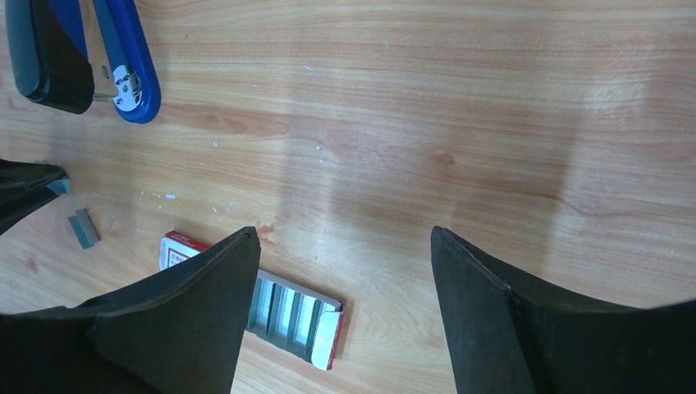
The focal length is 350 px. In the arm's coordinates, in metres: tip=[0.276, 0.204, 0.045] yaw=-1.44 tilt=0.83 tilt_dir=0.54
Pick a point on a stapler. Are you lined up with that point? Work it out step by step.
Stapler: pixel (78, 44)
Going straight down, the gripper lands at: (359, 222)
Offset right in the picture ≈ -0.140 m
Offset up in the picture ≈ 0.093 m
Picture right, in the arm's axes = (cos(yaw), sin(yaw)) = (cos(-1.44), sin(-1.44)) = (0.130, -0.991)
Picture up, in the arm's axes = (-sin(yaw), cos(yaw)) = (0.991, 0.130)
Move = offset right × picture right + offset up × picture up = -0.140 × (0.130, -0.991) + 0.093 × (0.991, 0.130) = (0.074, 0.151) m
Target = tip + move = (0.276, 0.204) + (0.074, 0.151) = (0.350, 0.355) m
Distance to move = √(0.074² + 0.151²) = 0.168 m
Lined up (within 0.02 m)? 0.168 ≥ 0.02, so no
